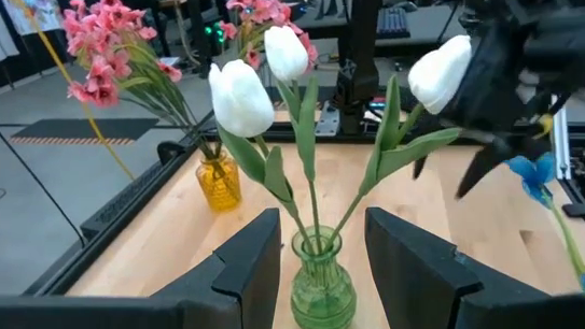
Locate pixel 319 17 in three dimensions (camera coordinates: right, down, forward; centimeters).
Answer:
(11.1, -60.3, 143.5)

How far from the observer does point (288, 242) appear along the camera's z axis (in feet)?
1.811

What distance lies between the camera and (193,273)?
6.6 cm

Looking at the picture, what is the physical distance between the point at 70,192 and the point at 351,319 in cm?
273.5

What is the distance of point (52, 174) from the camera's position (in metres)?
2.809

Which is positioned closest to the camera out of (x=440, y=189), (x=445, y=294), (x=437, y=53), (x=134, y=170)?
(x=445, y=294)

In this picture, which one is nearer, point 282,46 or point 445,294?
point 445,294

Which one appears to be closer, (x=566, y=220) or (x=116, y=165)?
(x=566, y=220)

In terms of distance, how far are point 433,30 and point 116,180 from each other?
7.764ft

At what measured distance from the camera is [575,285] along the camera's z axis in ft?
1.405

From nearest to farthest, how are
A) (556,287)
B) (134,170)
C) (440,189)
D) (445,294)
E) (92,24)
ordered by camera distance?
(445,294), (92,24), (556,287), (440,189), (134,170)

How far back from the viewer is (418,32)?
1333 millimetres

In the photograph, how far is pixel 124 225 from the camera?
2.064 feet

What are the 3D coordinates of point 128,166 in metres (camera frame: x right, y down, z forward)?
(-1.317, 0.014, 2.784)

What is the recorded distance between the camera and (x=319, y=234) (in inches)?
14.19

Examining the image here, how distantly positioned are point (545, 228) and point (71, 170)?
10.529 ft

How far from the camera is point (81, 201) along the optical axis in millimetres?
2436

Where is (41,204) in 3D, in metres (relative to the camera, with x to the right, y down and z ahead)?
(-1.781, 0.288, 2.430)

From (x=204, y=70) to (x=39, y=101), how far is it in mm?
2202

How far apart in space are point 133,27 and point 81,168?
2.879 metres

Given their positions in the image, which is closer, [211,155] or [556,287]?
[556,287]

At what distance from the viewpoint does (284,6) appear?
0.489 metres

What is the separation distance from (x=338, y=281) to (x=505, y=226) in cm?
31.5
